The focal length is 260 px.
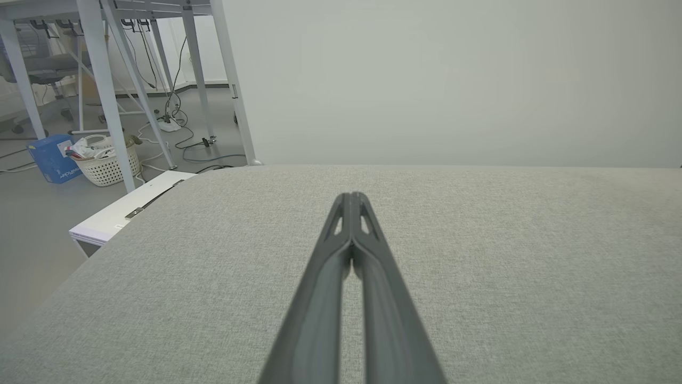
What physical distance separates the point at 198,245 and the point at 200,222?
4.5 cm

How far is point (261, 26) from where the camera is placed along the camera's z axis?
22.50 inches

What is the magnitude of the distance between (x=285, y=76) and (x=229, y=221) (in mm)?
420

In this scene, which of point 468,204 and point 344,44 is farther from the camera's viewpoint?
point 344,44

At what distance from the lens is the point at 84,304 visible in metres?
0.242

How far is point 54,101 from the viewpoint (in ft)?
6.621

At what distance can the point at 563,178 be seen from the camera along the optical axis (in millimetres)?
397

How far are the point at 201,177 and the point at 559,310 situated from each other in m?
0.523

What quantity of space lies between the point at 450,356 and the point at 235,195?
33.2 centimetres

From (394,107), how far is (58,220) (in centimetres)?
140.9

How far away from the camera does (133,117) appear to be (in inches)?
84.72

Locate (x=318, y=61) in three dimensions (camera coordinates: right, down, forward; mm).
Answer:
(-50, -280, 594)

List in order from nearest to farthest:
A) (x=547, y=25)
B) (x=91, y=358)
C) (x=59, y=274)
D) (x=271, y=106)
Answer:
1. (x=91, y=358)
2. (x=547, y=25)
3. (x=271, y=106)
4. (x=59, y=274)

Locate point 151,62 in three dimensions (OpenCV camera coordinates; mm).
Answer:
(-1658, -1056, 2213)

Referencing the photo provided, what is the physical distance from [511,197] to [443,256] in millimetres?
161

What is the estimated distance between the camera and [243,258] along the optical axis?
0.913ft

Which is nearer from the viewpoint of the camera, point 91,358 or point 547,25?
point 91,358

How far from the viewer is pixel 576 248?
0.864 ft

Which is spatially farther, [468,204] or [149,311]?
[468,204]

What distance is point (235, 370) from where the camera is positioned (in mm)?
190

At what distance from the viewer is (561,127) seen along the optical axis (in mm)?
593

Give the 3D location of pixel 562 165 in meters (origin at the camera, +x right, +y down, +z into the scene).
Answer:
(0.562, -0.044, 0.642)

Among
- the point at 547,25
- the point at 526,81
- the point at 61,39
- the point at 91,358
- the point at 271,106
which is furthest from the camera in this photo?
the point at 61,39
